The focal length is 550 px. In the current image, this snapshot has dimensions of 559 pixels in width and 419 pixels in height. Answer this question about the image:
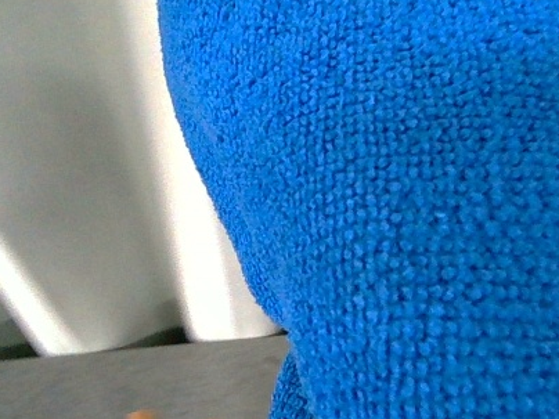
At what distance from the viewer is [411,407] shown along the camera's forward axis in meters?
0.058

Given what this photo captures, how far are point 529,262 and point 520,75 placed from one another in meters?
0.026

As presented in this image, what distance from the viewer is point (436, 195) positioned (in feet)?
0.216

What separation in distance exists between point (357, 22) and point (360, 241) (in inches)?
1.35

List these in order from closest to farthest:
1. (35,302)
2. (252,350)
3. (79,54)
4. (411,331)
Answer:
(411,331), (79,54), (35,302), (252,350)

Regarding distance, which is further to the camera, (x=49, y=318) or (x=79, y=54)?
(x=49, y=318)

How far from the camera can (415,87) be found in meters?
0.073

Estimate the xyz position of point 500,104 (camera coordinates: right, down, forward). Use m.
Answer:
(0.029, -0.014, 0.070)

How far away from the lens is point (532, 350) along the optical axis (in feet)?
0.188

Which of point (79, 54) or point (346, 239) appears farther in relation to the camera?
point (79, 54)

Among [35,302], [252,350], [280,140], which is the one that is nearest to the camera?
[280,140]

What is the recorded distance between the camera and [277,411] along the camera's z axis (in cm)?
11.4

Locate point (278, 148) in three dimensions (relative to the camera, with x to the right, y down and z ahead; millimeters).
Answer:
(0, -9, 80)

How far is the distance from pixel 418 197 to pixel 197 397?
0.475m

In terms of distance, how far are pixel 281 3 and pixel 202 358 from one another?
47.7cm

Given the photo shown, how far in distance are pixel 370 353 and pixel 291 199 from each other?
25mm

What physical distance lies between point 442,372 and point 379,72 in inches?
1.62

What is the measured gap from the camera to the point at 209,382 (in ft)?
1.673

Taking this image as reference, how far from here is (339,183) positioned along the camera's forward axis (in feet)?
0.234

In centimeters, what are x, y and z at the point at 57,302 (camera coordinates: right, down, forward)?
(-17.9, 7.6, 46.4)

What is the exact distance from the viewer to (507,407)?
0.182 feet

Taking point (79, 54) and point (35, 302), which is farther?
point (35, 302)

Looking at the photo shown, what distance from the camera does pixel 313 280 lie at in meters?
0.070
